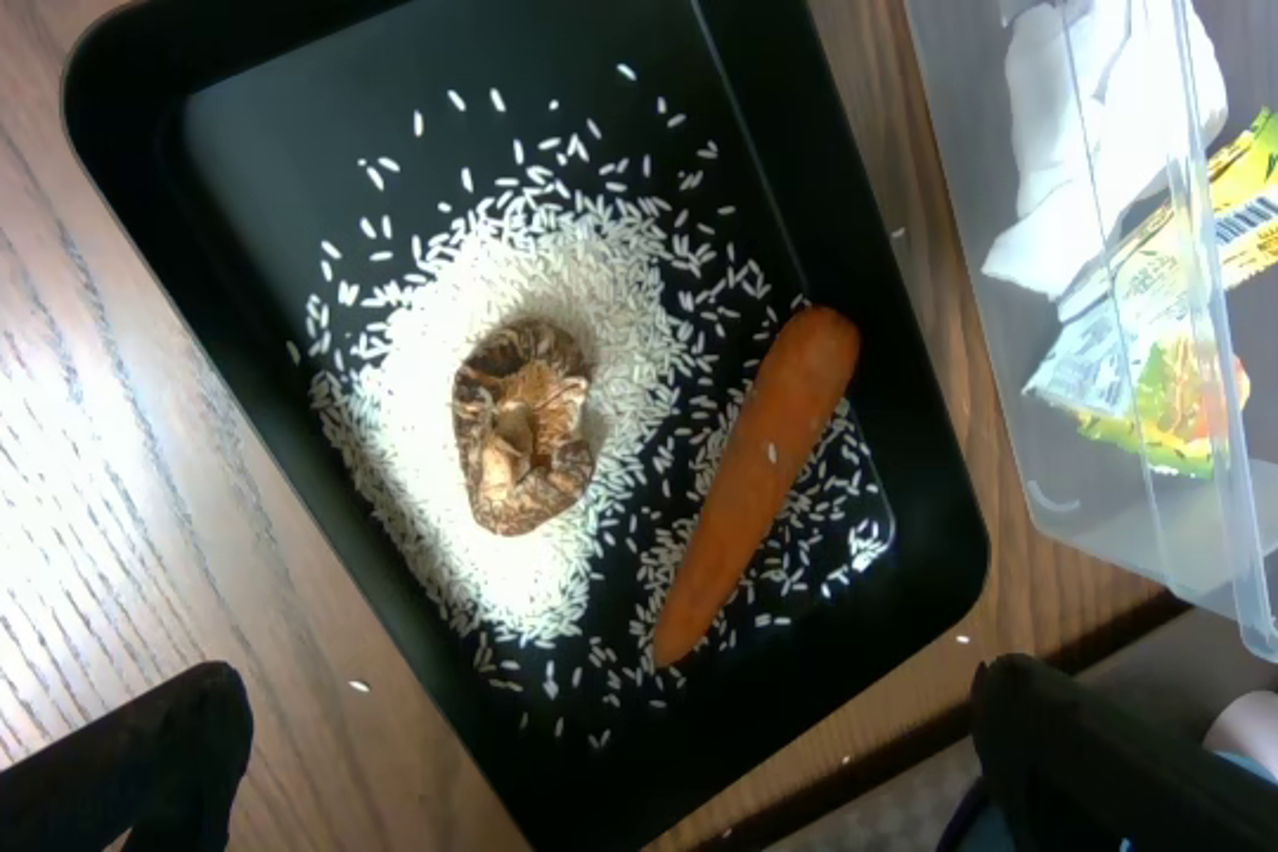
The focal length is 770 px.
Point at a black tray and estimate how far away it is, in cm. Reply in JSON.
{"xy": [732, 57], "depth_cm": 24.7}
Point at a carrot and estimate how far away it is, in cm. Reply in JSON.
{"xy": [794, 394], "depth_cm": 25.2}
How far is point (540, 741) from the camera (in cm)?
27.4
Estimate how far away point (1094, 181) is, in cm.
22.8
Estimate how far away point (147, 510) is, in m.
0.223
